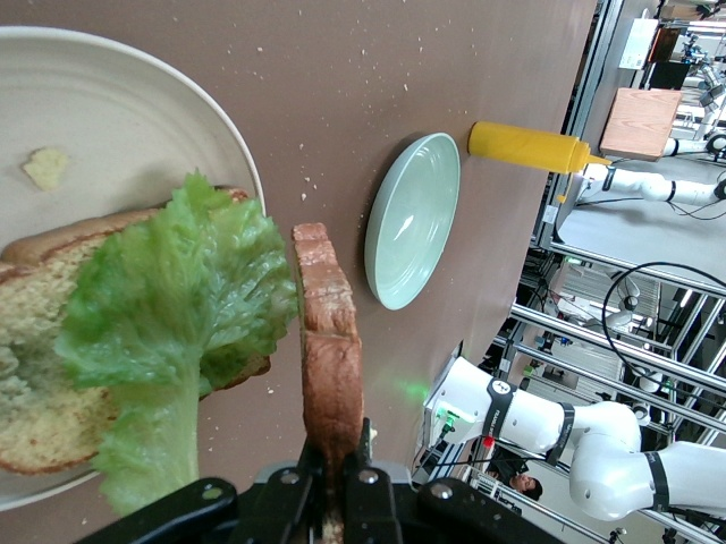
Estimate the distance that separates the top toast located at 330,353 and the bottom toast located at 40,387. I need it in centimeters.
13.9 cm.
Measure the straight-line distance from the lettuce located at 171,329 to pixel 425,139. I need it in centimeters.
33.1 cm.
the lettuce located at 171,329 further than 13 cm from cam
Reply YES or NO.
YES.
